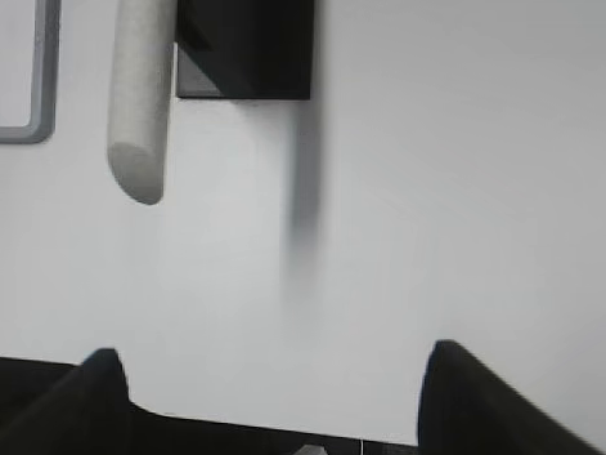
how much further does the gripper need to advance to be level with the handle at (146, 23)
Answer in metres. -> About 0.14 metres, forward only.
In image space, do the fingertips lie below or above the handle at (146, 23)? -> In the image, the fingertips are below the handle at (146, 23).
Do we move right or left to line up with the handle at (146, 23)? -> For the handle at (146, 23), it's left.
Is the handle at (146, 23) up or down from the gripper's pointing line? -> Move up.
